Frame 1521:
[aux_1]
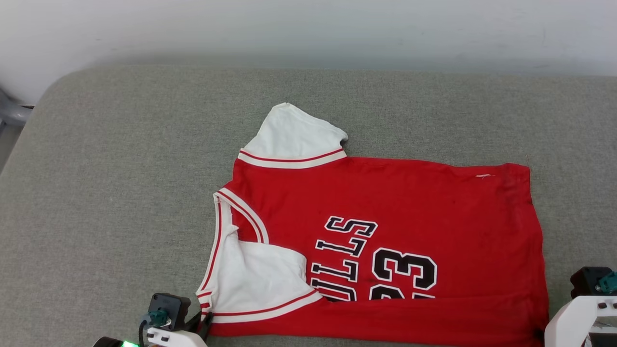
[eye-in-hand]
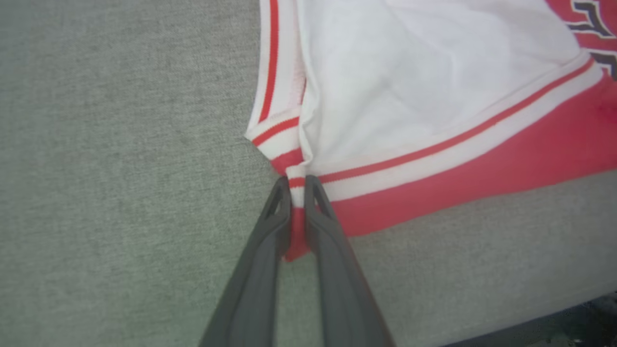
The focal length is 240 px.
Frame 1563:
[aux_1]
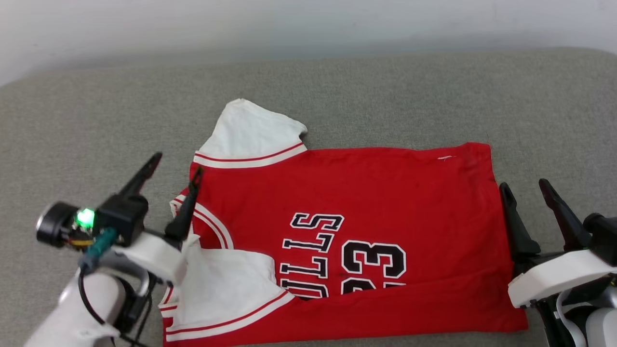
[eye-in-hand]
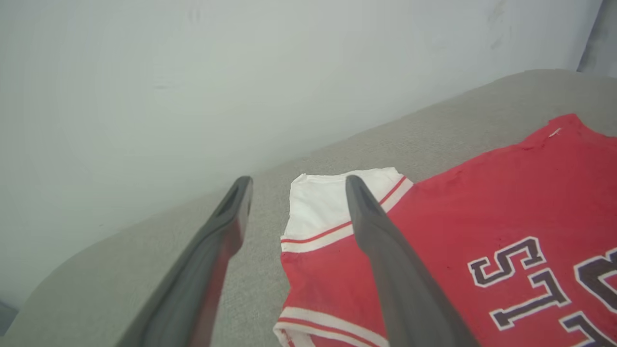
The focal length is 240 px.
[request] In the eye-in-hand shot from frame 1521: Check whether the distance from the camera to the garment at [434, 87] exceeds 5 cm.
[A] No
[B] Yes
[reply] B
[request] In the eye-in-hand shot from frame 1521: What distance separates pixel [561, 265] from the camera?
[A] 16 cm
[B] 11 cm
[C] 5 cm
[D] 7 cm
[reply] B
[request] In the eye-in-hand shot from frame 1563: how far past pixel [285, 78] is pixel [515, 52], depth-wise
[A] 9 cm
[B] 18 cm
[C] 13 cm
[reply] B
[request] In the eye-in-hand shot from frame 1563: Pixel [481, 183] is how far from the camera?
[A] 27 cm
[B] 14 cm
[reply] A
